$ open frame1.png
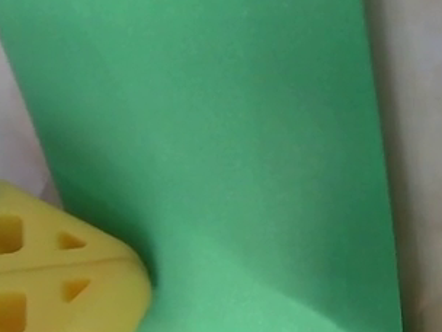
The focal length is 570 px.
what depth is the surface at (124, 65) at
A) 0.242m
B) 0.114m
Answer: B)
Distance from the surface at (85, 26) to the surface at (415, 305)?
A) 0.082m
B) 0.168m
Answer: A)
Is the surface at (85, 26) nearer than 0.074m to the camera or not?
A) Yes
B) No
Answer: B)
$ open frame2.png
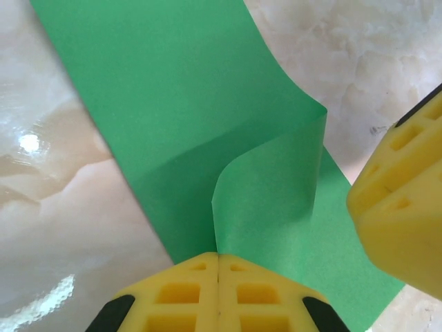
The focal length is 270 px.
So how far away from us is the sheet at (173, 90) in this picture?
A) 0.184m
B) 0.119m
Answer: B)
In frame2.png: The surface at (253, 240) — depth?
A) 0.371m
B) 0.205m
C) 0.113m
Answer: C)
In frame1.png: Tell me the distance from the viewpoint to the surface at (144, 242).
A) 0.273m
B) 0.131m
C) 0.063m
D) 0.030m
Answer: B)
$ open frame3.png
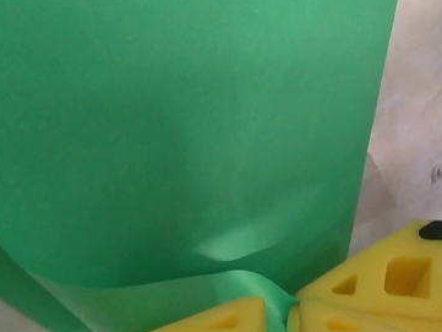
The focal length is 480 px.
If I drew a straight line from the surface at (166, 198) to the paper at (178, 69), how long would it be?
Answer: 0.027m.
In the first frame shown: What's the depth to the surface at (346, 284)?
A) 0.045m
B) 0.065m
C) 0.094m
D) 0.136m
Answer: C)
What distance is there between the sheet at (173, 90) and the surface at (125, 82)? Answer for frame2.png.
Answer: 0.020m.
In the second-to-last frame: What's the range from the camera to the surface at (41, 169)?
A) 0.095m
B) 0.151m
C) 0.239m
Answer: A)
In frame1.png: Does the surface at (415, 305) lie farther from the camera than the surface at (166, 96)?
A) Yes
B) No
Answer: B)
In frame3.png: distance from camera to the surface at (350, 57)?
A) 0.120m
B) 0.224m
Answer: A)
